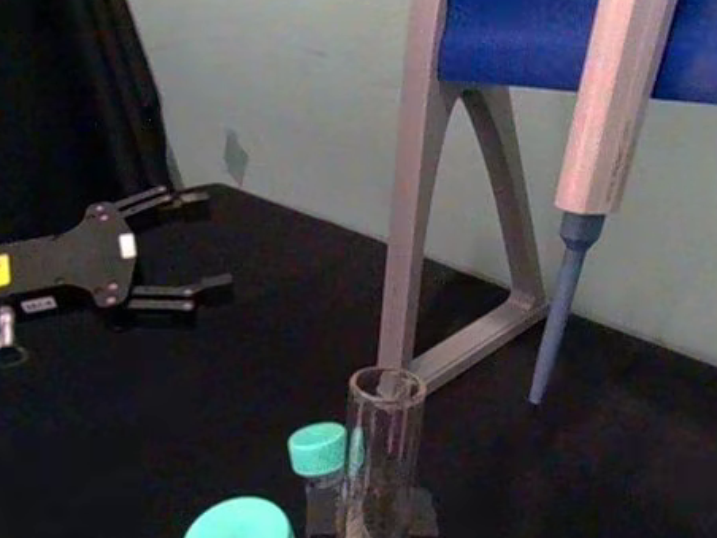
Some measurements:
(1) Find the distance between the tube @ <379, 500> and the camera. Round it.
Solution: The depth is 13 centimetres.
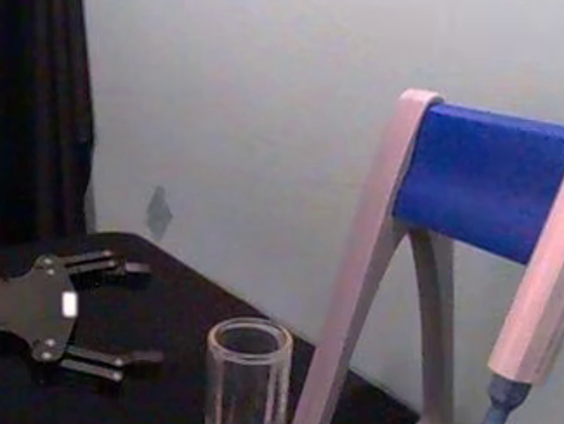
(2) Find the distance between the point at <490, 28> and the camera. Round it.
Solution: The depth is 49 centimetres.
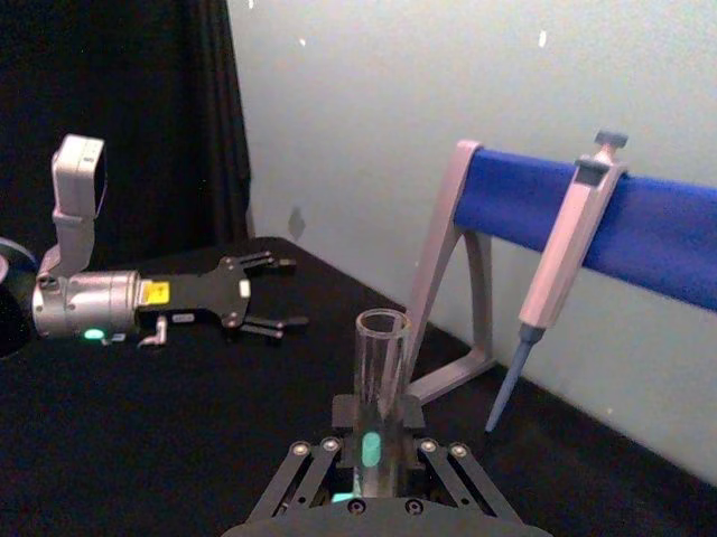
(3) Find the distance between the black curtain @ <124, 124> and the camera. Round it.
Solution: The depth is 86 centimetres.
